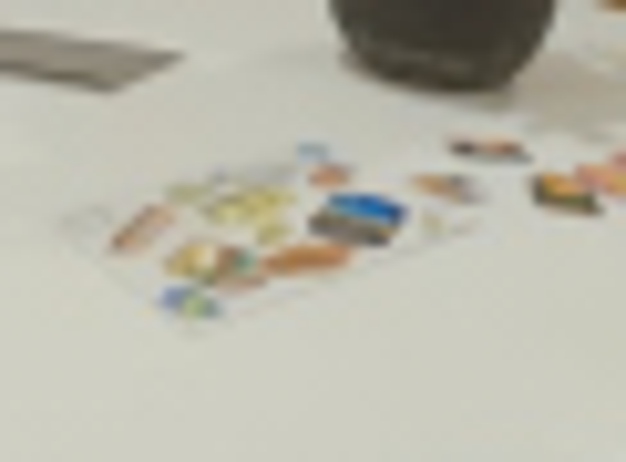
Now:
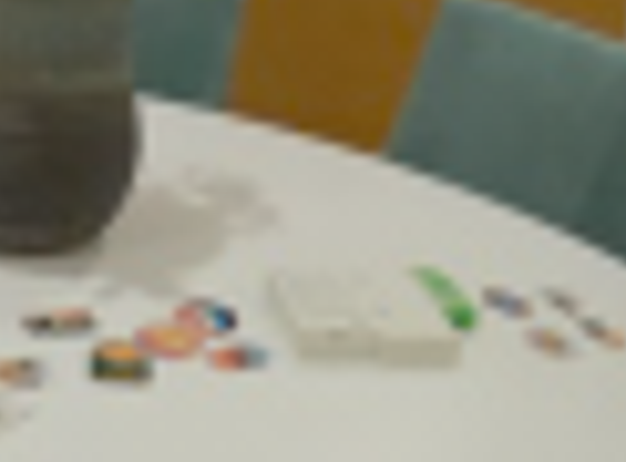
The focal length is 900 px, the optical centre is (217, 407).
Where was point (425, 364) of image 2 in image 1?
out of view
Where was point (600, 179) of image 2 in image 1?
out of view
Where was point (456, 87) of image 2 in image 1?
out of view
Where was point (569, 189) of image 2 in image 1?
out of view
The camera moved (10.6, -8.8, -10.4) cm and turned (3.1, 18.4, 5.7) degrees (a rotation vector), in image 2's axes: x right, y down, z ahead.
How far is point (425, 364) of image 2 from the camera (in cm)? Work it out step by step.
Same point in image 1: out of view, so can't triangulate
Depth by eye: about 77.8 cm
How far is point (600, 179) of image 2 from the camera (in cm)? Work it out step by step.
Same point in image 1: out of view, so can't triangulate
Depth by eye: about 136.1 cm
